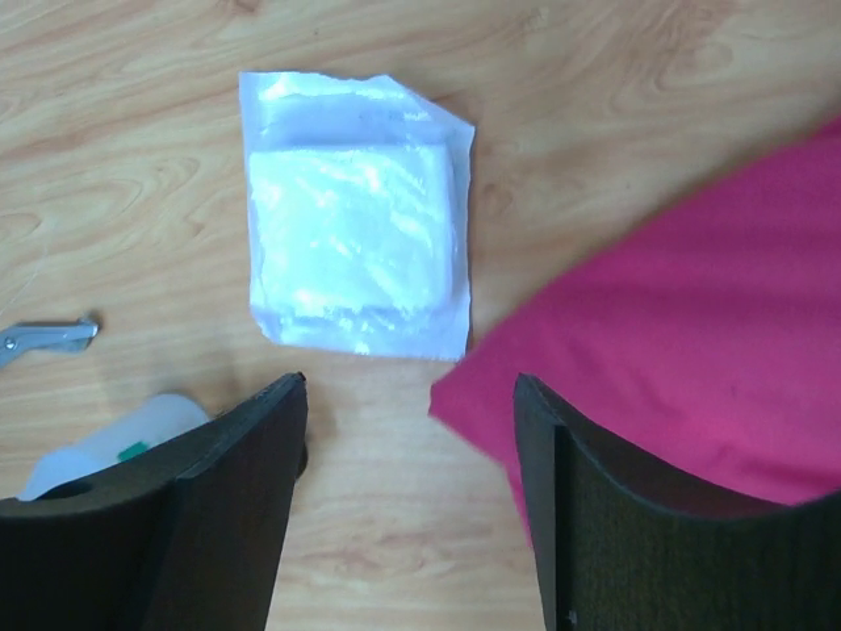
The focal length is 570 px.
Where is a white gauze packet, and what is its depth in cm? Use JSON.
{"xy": [359, 251], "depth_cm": 22.4}
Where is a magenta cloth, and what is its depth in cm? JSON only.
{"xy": [773, 288], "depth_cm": 17.2}
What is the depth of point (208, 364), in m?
0.265
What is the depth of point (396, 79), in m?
0.213
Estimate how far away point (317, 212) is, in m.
0.220
